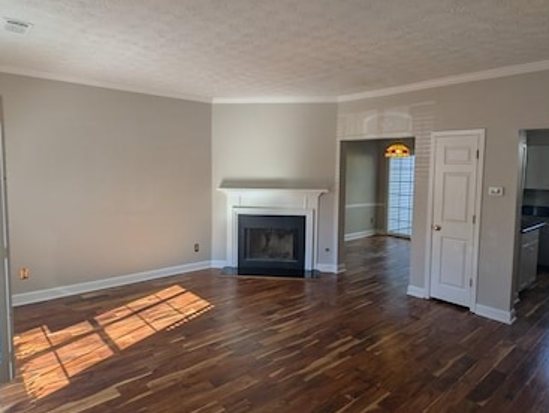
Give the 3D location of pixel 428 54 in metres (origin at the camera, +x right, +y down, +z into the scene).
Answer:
(1.41, -1.42, 3.51)

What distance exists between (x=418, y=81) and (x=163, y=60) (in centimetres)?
299

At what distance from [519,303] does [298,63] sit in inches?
156

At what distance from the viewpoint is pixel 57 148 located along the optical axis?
4.24 meters

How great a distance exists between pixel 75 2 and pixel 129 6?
34 centimetres

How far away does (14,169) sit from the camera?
13.0 feet

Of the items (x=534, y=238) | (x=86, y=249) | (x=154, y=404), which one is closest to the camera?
(x=154, y=404)

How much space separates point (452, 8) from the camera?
2.50m

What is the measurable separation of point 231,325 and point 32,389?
1783mm

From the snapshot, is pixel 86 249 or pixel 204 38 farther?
pixel 86 249

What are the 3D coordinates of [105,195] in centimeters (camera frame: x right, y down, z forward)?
(-221, -16, 470)

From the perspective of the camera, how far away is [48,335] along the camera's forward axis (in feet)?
11.6

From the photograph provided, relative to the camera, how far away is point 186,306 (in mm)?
4371

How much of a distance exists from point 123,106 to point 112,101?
153 millimetres

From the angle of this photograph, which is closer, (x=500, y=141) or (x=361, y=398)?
(x=361, y=398)

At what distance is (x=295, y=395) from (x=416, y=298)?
2.67m

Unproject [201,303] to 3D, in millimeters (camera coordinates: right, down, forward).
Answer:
(-903, 1138, 4487)

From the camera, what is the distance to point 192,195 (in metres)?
5.64

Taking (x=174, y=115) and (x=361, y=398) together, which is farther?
(x=174, y=115)

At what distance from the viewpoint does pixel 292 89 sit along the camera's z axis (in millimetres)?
4997

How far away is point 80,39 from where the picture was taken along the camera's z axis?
9.70 feet

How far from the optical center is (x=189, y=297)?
15.3ft

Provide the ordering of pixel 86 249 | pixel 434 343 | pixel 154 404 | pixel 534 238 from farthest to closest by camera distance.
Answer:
pixel 534 238 → pixel 86 249 → pixel 434 343 → pixel 154 404
